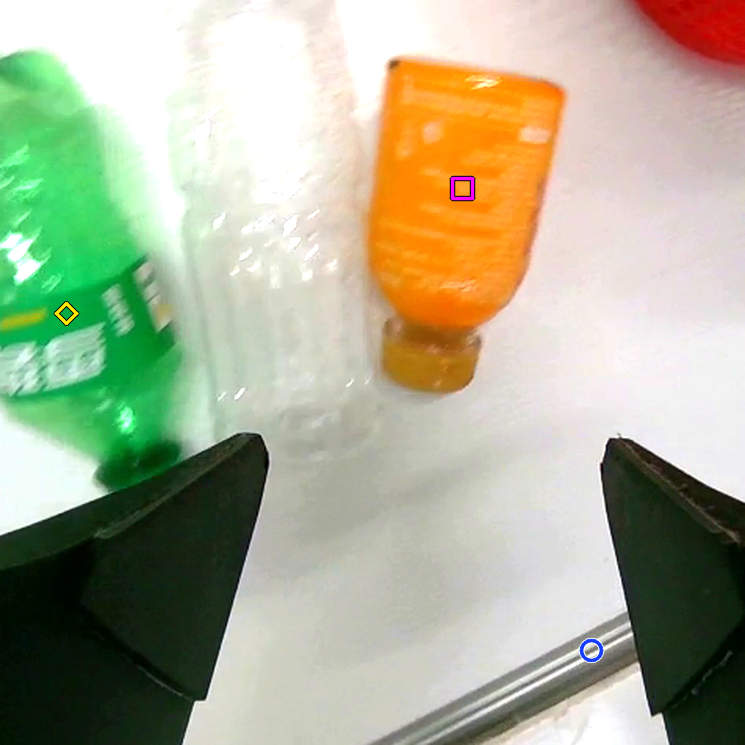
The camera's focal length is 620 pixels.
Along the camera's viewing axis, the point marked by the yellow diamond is 19 cm out.
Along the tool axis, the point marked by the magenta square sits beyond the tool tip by 9 cm.
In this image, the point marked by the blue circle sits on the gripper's right.
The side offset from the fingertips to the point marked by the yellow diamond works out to 11 cm left.
